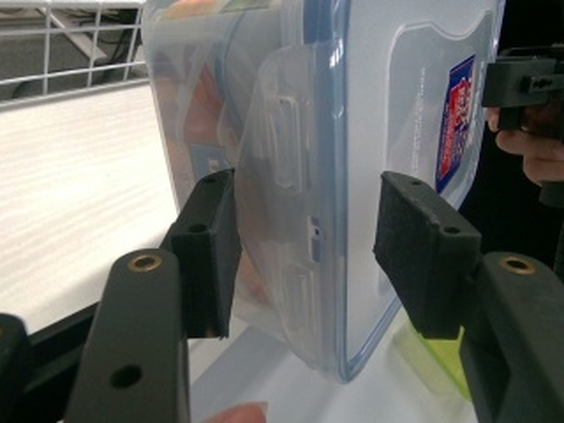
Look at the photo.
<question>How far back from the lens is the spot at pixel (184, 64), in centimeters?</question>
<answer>12.9 centimetres.</answer>
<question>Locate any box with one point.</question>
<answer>(296, 133)</answer>
